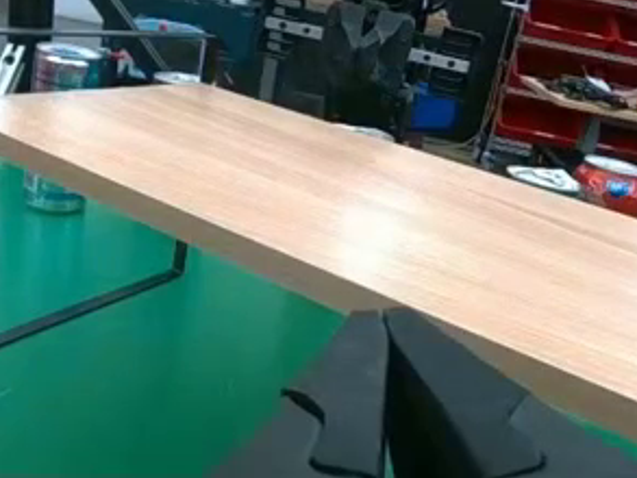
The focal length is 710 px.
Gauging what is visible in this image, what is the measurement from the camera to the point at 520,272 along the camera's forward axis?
28.4 cm

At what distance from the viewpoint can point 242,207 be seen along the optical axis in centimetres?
29.5

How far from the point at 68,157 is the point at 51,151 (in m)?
0.012

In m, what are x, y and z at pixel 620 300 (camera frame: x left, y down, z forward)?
(-0.118, 0.024, 0.277)

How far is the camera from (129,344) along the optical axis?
0.414 metres

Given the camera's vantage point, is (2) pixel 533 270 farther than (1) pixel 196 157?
No

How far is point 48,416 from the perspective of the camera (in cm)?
34.4

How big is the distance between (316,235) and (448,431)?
21.1 centimetres

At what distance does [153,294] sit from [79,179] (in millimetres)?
174

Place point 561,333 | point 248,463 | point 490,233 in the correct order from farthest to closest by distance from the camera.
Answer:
point 490,233, point 561,333, point 248,463

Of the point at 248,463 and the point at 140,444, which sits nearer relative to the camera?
the point at 248,463

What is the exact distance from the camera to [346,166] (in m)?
0.398

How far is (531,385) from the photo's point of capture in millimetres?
219

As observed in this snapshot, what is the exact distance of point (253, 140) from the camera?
1.359ft

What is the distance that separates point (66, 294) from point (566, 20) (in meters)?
4.255

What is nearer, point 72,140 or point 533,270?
point 533,270

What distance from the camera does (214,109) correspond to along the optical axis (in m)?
0.473

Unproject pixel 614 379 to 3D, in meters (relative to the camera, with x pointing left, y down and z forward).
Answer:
(-0.089, 0.042, 0.214)

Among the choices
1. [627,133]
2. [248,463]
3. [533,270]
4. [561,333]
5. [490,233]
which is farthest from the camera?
[627,133]

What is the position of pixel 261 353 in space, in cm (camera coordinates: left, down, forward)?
(3.5, 7.0, 43.4)

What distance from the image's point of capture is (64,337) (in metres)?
0.408

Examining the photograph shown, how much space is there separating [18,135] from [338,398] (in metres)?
0.308

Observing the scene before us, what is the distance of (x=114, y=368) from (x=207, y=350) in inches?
2.29
